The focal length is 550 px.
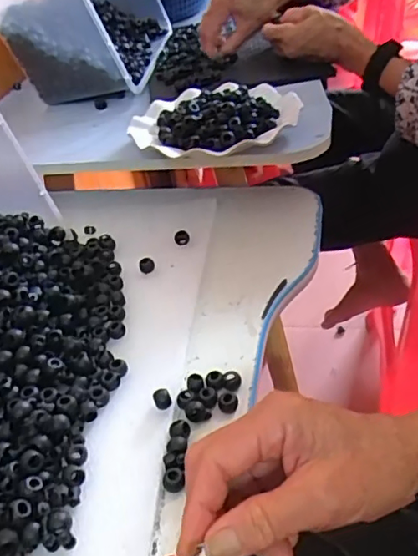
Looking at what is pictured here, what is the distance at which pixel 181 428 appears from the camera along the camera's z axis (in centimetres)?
40.2

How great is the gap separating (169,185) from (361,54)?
29.4 centimetres

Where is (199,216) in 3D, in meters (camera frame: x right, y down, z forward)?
(-0.010, -0.067, 0.601)

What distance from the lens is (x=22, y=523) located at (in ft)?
1.161

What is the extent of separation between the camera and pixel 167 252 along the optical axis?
22.33 inches

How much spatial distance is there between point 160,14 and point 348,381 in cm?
83.3

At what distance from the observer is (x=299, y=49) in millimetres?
714

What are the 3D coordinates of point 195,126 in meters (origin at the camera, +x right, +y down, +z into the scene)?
(-0.014, -0.158, 0.578)

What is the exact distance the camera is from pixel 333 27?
693 mm

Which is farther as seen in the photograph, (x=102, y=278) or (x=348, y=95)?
(x=348, y=95)

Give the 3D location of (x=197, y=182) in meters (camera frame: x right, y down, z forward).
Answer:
(-0.014, -0.119, 0.687)

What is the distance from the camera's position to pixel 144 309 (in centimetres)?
51.8

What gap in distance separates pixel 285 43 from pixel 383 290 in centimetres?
53.5

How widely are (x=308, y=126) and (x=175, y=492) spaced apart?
0.410m

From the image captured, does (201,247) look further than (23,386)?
Yes

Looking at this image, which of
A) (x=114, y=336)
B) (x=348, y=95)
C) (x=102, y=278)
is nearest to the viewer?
(x=114, y=336)

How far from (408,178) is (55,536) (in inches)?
25.14

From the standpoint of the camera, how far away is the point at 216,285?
0.528 meters

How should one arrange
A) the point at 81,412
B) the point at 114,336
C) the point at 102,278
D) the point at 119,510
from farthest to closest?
the point at 102,278, the point at 114,336, the point at 81,412, the point at 119,510

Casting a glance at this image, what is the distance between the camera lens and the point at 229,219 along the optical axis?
23.88 inches

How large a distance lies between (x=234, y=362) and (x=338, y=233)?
0.410m

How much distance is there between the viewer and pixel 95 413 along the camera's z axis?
423mm
